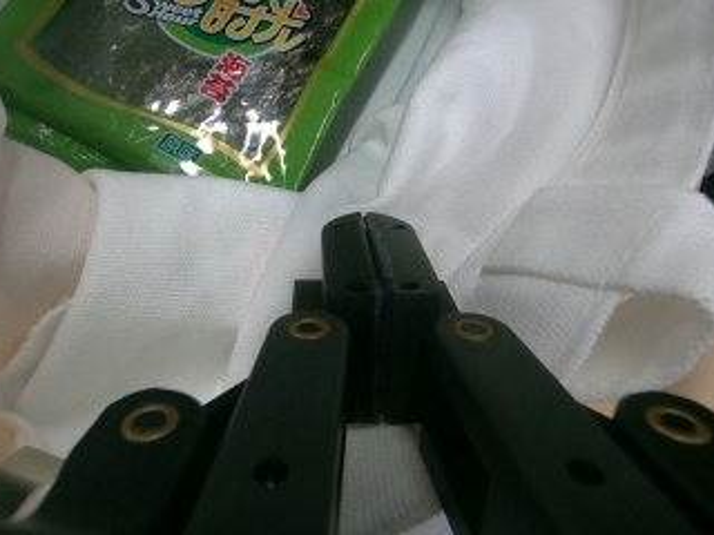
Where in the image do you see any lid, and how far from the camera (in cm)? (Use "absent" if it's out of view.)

absent

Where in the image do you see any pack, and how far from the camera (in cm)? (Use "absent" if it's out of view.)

x=190, y=67, 15.2 cm

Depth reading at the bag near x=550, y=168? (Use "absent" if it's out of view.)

The scene depth at the bag near x=550, y=168 is 14.3 cm.

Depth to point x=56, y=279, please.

Along the camera's viewing axis, point x=56, y=279 is 10.6 cm out.

